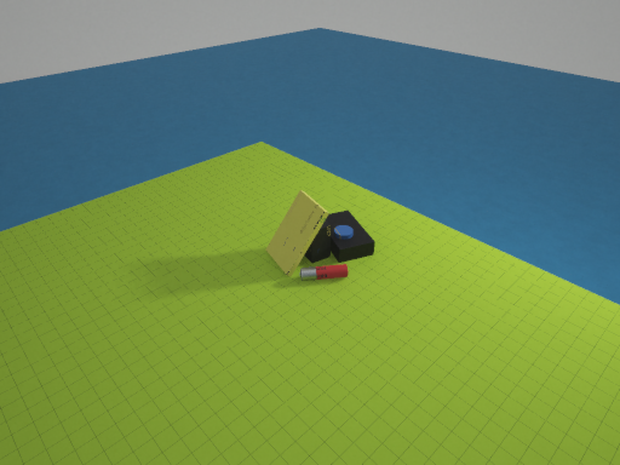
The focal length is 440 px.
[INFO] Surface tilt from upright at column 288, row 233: 35 degrees
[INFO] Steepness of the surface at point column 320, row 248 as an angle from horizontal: 90 degrees
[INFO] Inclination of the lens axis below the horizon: 34 degrees
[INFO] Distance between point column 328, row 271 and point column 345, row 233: 77 millimeters
